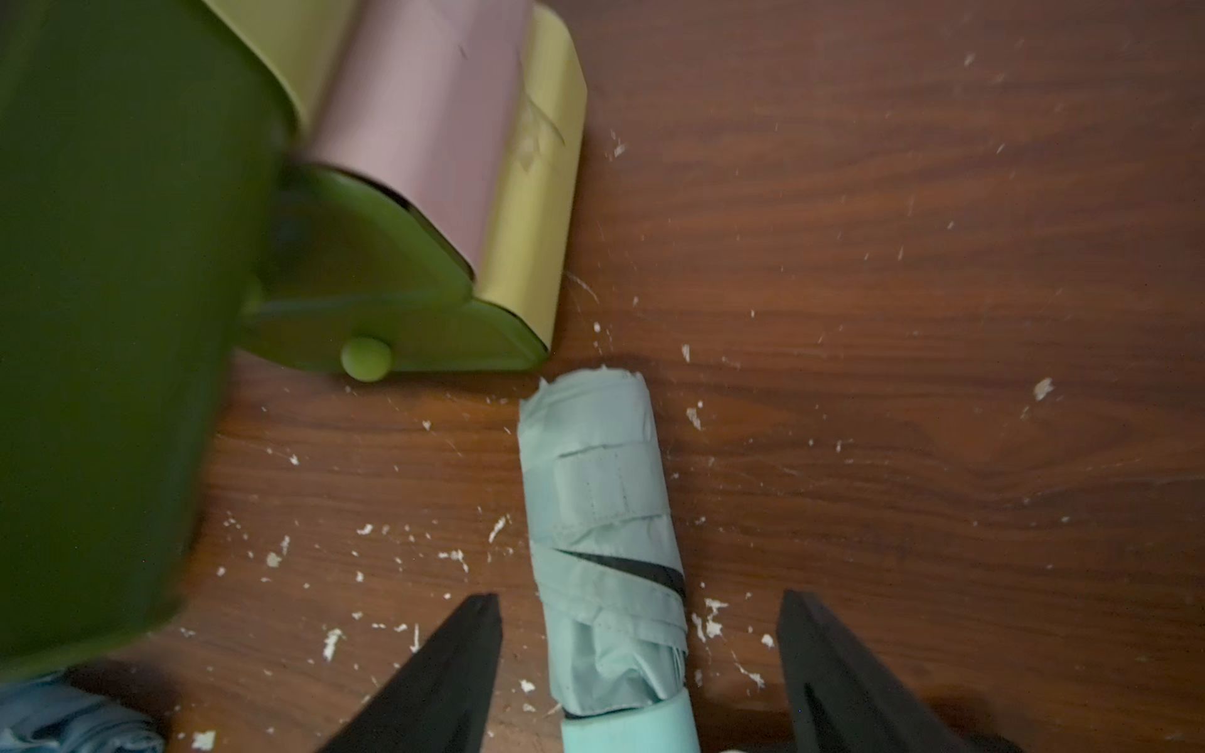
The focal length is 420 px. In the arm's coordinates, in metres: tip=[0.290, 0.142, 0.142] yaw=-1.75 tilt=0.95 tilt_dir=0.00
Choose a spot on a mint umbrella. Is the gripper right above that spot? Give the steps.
Mint umbrella: pixel (600, 541)
Where the gripper would land: (672, 611)
Error right in the picture ~ -0.028 m
Error up in the picture ~ 0.024 m
Picture right, in the arm's axes = (cos(yaw), sin(yaw)) = (cos(-1.75), sin(-1.75)) = (-0.178, -0.984)
Picture up, in the arm's axes = (-sin(yaw), cos(yaw)) = (0.984, -0.178)
Move = error right * picture right + error up * picture up = -0.028 * (-0.178, -0.984) + 0.024 * (0.984, -0.178) = (0.029, 0.023) m
New position = tip + move = (0.290, 0.142) + (0.029, 0.023) = (0.319, 0.165) m
Length of the move = sqrt(0.029**2 + 0.023**2) = 0.037 m
Lined up (within 0.02 m)? 0.037 >= 0.02, so no
